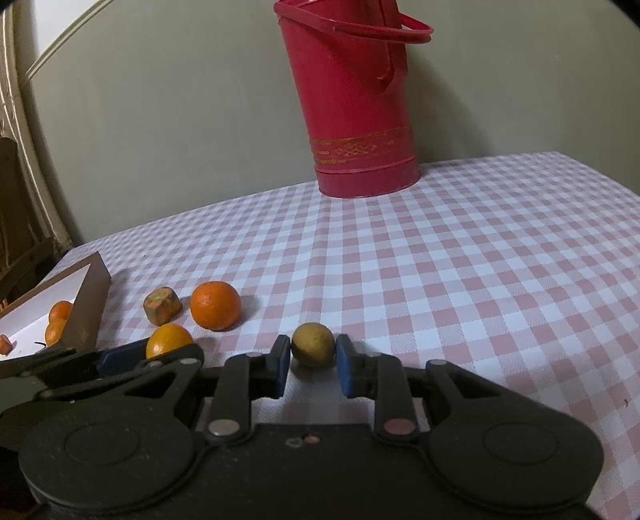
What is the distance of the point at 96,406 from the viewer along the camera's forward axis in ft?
0.172

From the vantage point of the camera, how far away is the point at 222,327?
20.6cm

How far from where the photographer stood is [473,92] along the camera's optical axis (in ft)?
1.260

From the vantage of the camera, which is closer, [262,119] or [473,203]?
[473,203]

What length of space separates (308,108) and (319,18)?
0.449 feet

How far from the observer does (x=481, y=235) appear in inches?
9.32

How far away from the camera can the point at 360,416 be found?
0.133 m

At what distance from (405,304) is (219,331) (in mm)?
135

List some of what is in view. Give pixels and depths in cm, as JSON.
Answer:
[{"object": "small brownish fruit", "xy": [313, 344], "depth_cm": 13.7}]

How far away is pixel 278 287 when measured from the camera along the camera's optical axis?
245 millimetres

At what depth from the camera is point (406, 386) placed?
75mm

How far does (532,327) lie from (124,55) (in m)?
0.735

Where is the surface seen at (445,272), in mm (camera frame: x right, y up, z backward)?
(99, -1, -208)

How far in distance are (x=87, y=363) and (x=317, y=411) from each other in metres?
0.142

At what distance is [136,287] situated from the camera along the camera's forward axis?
12.22 inches

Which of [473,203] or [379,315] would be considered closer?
[379,315]

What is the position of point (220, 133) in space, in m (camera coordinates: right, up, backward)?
(-0.167, 0.247, -0.480)

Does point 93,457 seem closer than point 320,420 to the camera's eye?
Yes
